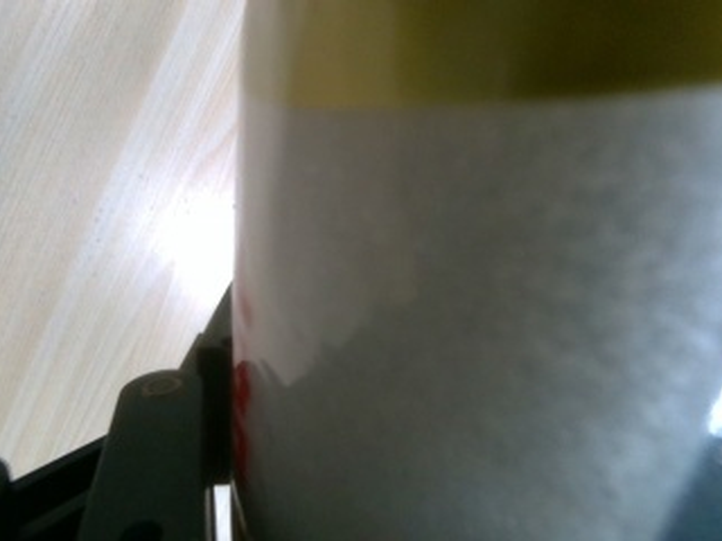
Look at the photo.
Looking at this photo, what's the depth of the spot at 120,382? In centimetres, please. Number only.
24.8
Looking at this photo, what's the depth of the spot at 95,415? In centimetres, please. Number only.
23.8
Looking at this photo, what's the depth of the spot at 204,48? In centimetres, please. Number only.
23.3
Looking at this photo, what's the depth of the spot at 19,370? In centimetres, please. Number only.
18.8
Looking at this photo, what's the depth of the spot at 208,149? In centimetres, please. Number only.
26.0
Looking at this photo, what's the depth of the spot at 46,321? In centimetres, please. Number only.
19.3
